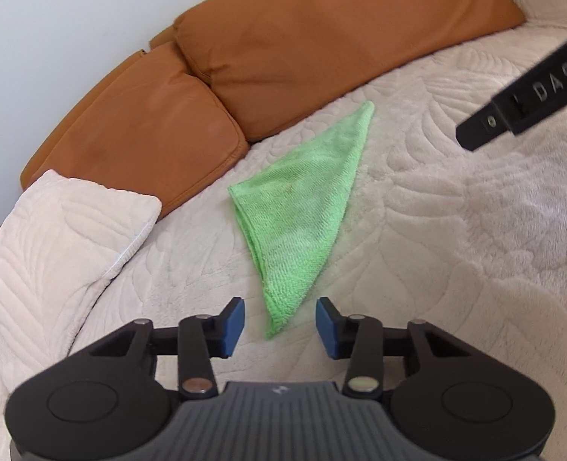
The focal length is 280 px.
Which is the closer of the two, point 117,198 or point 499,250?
point 499,250

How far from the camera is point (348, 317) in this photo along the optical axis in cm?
10.4

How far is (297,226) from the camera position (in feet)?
0.77

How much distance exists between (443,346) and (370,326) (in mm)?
28

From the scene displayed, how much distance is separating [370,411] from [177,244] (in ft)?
1.11

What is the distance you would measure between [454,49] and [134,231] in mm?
701

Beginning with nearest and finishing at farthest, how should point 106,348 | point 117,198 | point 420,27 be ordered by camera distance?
1. point 106,348
2. point 117,198
3. point 420,27

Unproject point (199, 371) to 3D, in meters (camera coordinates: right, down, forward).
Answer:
(-0.022, 0.037, 0.066)

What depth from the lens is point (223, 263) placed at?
0.831 feet

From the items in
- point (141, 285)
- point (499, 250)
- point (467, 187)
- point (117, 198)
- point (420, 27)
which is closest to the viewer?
point (499, 250)

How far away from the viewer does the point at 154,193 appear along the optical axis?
1.492 ft

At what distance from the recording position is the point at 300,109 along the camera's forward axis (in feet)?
1.56

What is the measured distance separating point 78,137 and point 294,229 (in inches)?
24.82

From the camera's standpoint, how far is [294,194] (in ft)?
0.89

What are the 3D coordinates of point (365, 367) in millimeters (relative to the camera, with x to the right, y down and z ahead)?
(22, 37, 67)

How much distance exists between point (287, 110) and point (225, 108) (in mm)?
131

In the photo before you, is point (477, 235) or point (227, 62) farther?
point (227, 62)

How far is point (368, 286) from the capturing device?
15.8 centimetres

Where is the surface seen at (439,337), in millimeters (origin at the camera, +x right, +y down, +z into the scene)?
(53, 36, 80)

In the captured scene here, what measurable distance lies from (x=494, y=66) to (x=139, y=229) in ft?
1.95

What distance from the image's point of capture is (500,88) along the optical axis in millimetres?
220

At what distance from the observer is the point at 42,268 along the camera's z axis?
28.8 centimetres

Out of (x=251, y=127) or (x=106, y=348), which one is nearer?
(x=106, y=348)
